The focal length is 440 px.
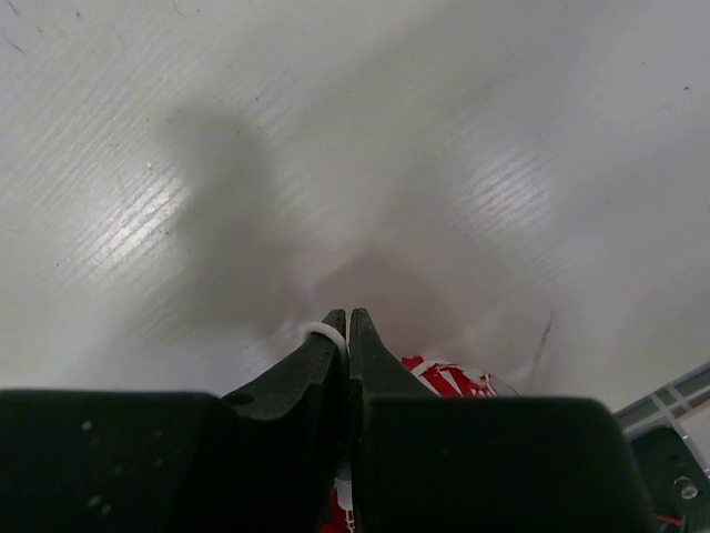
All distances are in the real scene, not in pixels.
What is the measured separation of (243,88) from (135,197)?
68 mm

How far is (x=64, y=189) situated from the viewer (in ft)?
0.62

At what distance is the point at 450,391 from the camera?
0.19 meters

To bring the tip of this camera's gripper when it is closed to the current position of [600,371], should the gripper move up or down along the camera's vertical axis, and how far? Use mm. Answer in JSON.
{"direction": "down", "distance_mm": 41}

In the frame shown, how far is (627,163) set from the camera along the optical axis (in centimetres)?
19.3

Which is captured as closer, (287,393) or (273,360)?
(287,393)

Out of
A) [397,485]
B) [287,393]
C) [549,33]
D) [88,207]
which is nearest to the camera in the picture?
[397,485]

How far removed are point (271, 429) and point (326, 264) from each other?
0.543ft

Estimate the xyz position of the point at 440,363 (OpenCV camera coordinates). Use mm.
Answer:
(39, 51, 221)

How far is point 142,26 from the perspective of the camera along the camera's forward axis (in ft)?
0.54

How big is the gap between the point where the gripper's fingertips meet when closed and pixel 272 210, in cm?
7.2

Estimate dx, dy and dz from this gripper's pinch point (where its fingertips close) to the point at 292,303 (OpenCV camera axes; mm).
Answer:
(-30, 1, 66)

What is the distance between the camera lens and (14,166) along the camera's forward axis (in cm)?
18.3

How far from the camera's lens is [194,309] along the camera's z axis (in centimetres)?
21.5

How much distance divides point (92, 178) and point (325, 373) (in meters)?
0.16

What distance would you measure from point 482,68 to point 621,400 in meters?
0.20

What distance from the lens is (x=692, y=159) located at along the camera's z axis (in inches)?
7.62

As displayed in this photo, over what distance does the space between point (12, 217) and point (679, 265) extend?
316 millimetres

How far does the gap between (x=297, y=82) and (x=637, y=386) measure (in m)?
0.24

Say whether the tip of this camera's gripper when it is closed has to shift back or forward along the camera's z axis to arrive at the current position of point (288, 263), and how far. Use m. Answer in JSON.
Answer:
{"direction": "forward", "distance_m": 0.057}

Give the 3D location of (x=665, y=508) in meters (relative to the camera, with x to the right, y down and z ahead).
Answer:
(0.189, 0.154, 0.272)

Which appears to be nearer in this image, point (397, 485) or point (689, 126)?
point (397, 485)

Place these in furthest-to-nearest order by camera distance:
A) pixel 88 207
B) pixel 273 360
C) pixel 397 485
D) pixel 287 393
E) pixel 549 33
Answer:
pixel 273 360, pixel 88 207, pixel 549 33, pixel 287 393, pixel 397 485

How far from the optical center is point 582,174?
0.19 metres

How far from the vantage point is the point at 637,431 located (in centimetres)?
25.0

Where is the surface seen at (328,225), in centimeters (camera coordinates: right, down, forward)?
(-1.6, -1.7, 20.0)

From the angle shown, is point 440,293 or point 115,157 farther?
point 440,293
